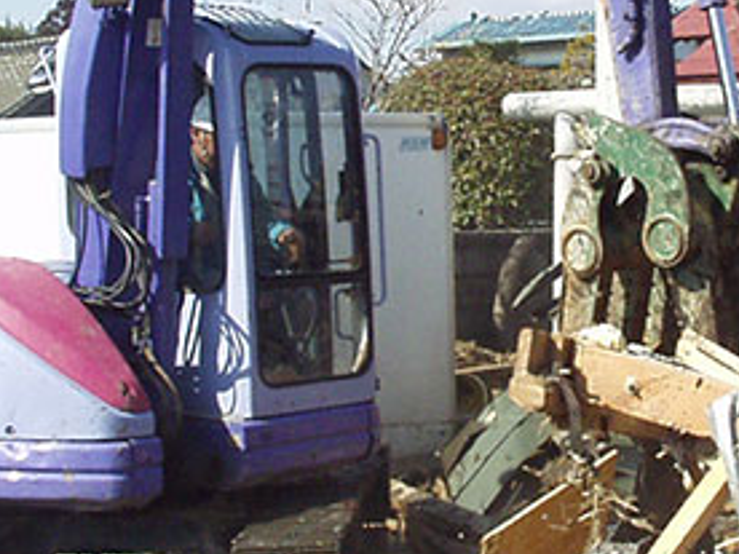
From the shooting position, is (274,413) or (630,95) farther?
(274,413)

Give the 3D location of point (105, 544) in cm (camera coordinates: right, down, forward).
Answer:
(-116, 119, 711)

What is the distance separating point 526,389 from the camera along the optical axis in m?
4.99

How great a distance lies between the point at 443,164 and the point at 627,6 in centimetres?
506

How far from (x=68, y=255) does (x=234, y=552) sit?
266 centimetres

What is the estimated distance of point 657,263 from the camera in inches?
199

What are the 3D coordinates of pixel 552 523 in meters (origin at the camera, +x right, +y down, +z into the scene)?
(0.58, 0.78, 4.94)

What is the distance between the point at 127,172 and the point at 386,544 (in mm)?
2400

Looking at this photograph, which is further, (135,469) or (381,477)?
(381,477)

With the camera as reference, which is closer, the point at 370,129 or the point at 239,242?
the point at 239,242

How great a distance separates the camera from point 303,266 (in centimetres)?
703

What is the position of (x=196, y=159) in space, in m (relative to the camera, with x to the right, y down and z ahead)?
(-0.78, -0.54, 7.18)

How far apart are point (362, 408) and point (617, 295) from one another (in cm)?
216

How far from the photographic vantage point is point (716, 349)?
502 cm

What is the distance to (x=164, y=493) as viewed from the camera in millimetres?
6981

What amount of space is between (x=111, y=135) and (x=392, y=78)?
601 inches

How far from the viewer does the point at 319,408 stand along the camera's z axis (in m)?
7.07

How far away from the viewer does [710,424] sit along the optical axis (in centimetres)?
446

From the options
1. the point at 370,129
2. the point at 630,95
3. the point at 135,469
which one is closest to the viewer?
the point at 630,95

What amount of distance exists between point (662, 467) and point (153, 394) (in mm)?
2371

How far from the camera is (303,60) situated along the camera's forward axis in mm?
7140

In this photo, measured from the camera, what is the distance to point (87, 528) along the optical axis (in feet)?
23.3

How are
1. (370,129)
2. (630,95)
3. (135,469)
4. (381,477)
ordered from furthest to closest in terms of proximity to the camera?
1. (370,129)
2. (381,477)
3. (135,469)
4. (630,95)
